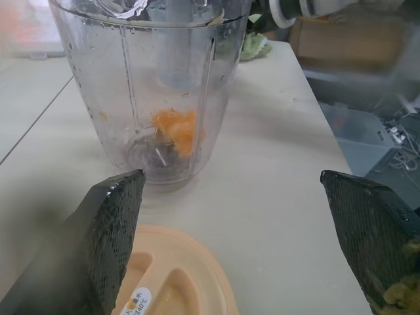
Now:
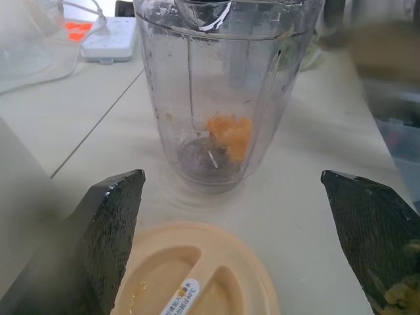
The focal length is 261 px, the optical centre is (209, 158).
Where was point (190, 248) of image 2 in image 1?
[140, 254]
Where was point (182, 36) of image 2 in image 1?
[101, 24]
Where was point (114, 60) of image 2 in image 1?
[47, 55]
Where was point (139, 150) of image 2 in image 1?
[81, 153]
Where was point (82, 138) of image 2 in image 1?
[13, 145]
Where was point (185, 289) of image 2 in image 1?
[135, 301]
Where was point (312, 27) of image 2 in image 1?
[246, 13]
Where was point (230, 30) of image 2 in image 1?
[155, 17]
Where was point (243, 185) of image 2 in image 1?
[195, 180]
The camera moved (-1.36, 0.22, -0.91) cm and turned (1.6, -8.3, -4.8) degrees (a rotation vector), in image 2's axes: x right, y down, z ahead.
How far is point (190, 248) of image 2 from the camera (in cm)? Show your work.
Match in image 1: (140, 254)
Lens distortion: small
Without the rotation = (140, 254) rotated by (-1.6, 8.3, 4.8) degrees = (171, 255)
Shift in x = 171 - 190 = -19 px
Pixels from centre = 171 - 209 = -38 px
Depth = (focal length × move right - pixels from centre × move ahead) / shift = (261 × (-1.36) - (-38) × (-0.91)) / (-19) = (-354.96 - 34.58) / (-19) = -389.54 / (-19) = 20.5 cm
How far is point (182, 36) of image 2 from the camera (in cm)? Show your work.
Match in image 1: (101, 24)
Lens distortion: small
Without the rotation = (101, 24) rotated by (-1.6, 8.3, 4.8) degrees = (155, 32)
Shift in x = 155 - 182 = -27 px
Pixels from centre = 155 - 209 = -54 px
Depth = (focal length × move right - pixels from centre × move ahead) / shift = (261 × (-1.36) - (-54) × (-0.91)) / (-27) = (-354.96 - 49.14) / (-27) = -404.1 / (-27) = 15.0 cm
